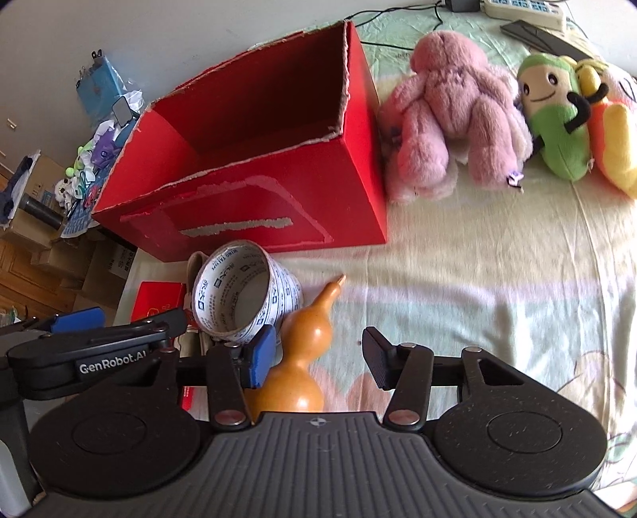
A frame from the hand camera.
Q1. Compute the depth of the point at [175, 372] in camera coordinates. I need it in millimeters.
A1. 72 millimeters

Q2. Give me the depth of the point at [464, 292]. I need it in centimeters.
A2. 19.0 centimeters

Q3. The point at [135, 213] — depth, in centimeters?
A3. 20.7 centimeters

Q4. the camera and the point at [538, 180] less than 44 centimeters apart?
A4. yep

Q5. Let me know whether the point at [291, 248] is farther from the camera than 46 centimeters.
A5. nope

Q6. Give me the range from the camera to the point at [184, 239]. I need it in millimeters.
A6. 253 millimeters

